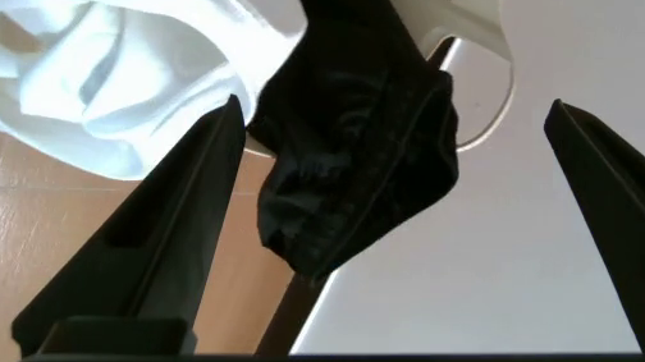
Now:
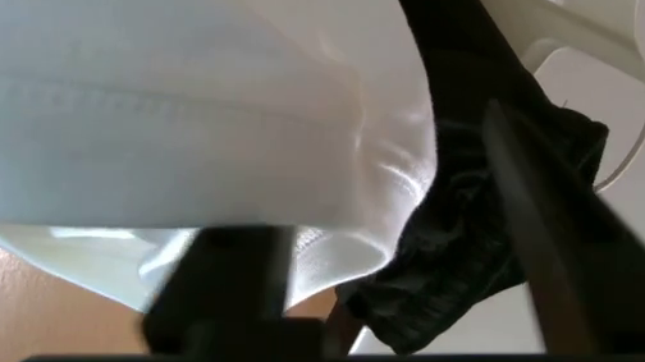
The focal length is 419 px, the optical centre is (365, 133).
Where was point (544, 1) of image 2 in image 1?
out of view
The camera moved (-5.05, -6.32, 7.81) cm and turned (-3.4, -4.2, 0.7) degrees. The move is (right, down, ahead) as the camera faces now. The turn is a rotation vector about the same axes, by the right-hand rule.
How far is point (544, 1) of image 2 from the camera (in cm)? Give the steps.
Same point in image 1: out of view, so can't triangulate
Depth by eye ≈ 40.0 cm
